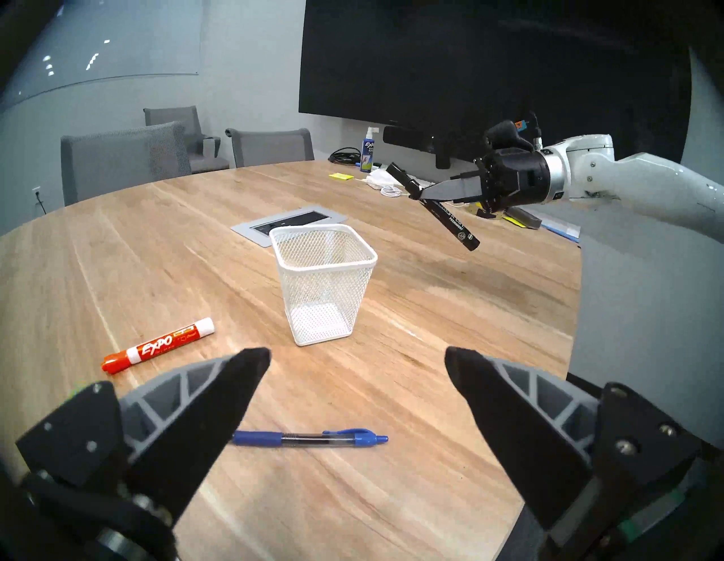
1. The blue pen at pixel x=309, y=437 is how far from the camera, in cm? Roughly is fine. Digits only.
22
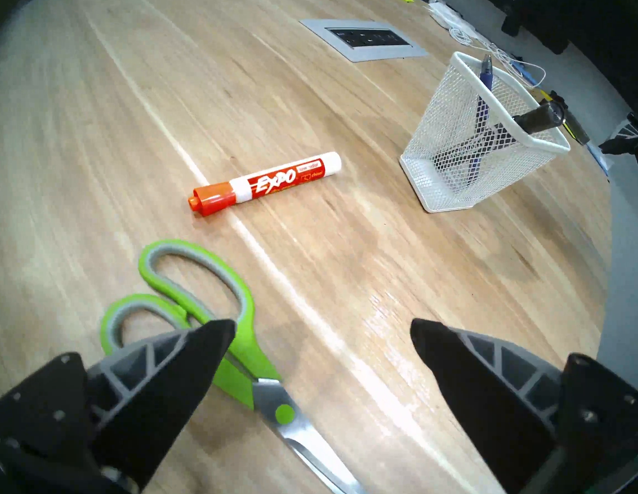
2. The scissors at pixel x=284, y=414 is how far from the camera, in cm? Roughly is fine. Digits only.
13
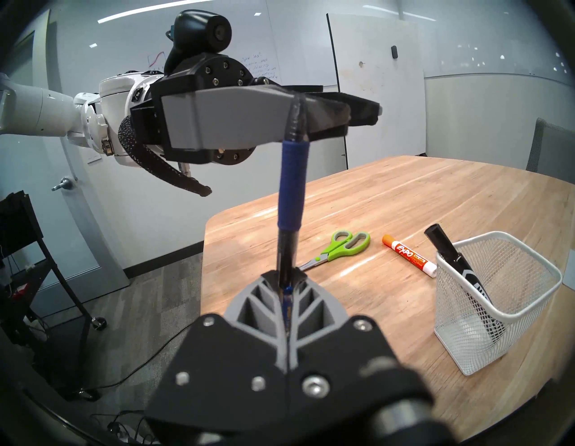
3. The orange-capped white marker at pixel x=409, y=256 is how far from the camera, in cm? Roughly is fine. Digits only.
33
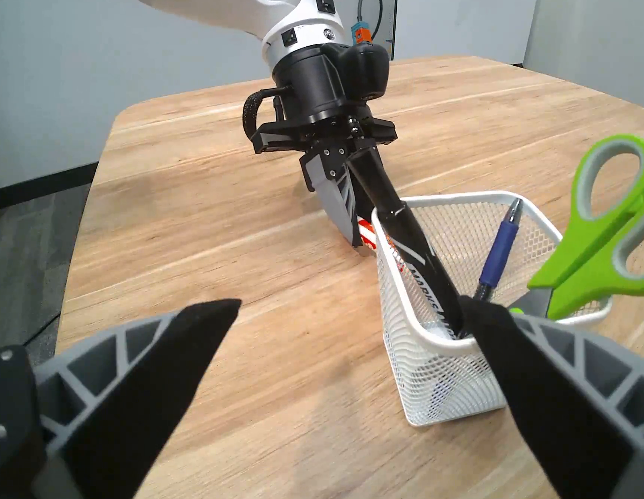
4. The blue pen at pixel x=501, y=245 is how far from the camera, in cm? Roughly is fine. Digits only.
20
